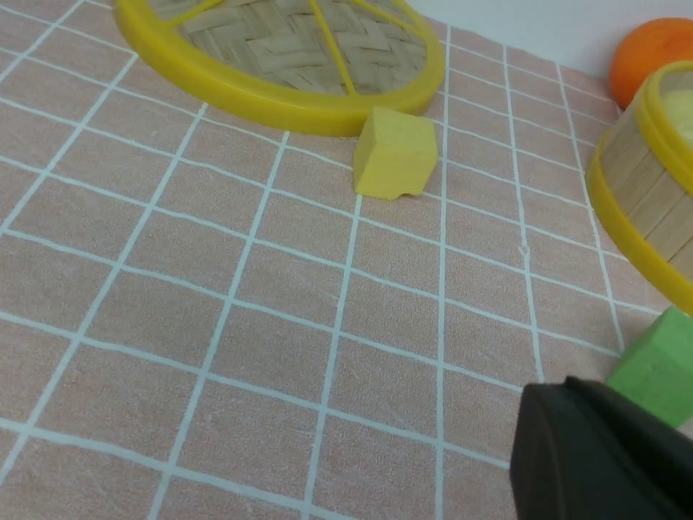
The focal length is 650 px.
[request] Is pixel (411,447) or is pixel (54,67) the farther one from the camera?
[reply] pixel (54,67)
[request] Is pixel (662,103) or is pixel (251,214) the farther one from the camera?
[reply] pixel (662,103)
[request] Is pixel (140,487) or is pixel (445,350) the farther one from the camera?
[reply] pixel (445,350)
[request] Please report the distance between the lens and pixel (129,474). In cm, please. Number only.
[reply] 20.9
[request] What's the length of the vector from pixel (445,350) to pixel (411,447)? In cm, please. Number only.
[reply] 5.7
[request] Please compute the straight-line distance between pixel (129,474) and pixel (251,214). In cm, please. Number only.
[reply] 14.4
